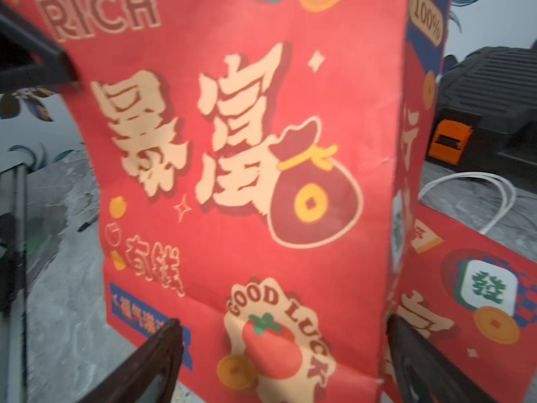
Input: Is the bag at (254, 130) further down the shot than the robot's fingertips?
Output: no
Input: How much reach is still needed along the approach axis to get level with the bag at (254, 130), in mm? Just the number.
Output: 31
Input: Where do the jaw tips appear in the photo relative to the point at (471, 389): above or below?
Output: above
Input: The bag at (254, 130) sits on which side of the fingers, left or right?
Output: left
